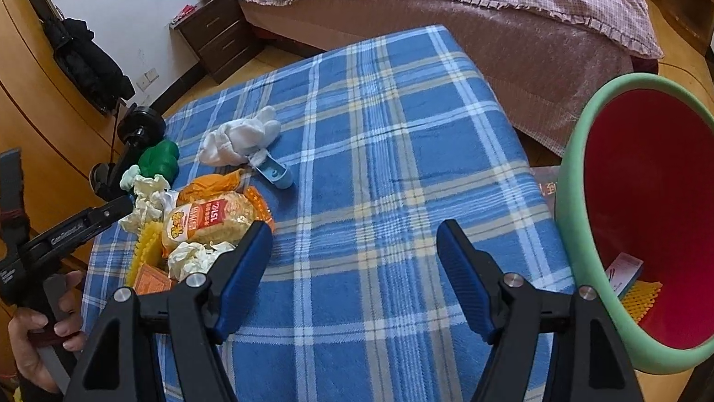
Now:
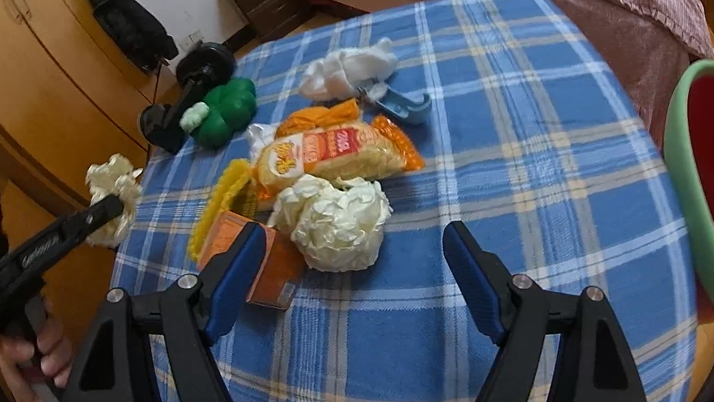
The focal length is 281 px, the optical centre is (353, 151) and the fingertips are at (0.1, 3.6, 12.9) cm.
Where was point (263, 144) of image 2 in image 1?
[171, 209]
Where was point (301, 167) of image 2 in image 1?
[186, 233]
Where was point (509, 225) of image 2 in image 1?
[351, 280]
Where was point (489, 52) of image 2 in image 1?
[366, 106]
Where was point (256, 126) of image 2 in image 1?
[166, 193]
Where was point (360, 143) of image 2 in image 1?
[225, 214]
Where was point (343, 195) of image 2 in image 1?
[205, 259]
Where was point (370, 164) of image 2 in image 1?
[235, 231]
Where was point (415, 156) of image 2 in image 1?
[270, 222]
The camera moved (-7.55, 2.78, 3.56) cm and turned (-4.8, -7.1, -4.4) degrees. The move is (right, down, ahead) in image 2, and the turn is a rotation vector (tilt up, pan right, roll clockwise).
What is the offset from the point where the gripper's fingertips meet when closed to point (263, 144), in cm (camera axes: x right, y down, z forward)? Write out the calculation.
Same point in image 1: (171, 209)
Lens distortion: too large to triangulate
Depth by eye ≈ 21.0 cm
Right of the camera ≈ -6.9 cm
Down from the camera ≈ -0.5 cm
Offset = (right, down, depth) − fingertips = (-6.9, -0.5, 21.0) − (0.1, 3.6, 12.9) = (-7.0, -4.1, 8.1) cm
Between the fingers? no
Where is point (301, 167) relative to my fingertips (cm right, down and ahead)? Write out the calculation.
Same point in image 1: (186, 233)
Lens distortion: too large to triangulate
Depth by eye ≈ 15.8 cm
Right of the camera = (x − centre x) × depth / focal length = (301 − 353) × 15.8 / 281 = -2.9 cm
Down from the camera = (y − centre y) × depth / focal length = (167 − 151) × 15.8 / 281 = 0.9 cm
Offset = (right, down, depth) − fingertips = (-2.9, 0.9, 15.8) − (0.1, 3.6, 12.9) = (-3.0, -2.7, 2.9) cm
Between the fingers? no
